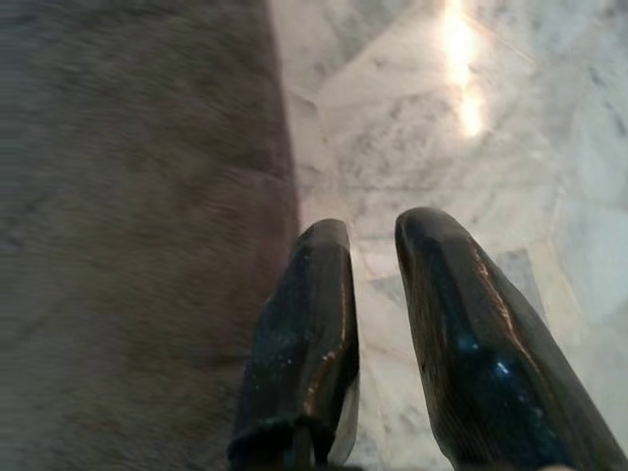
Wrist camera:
[INFO] pixel [486, 30] depth (mm): 693
[INFO] pixel [393, 391] distance from lens (mm): 671
[INFO] pixel [520, 175] distance from lens (mm): 714
[INFO] 3D dist the marble floor at [471, 147] to pixel [470, 174] (mm): 50
[INFO] camera range to the marble floor at [471, 147] (mm): 715
[INFO] pixel [576, 248] depth estimate (mm): 704
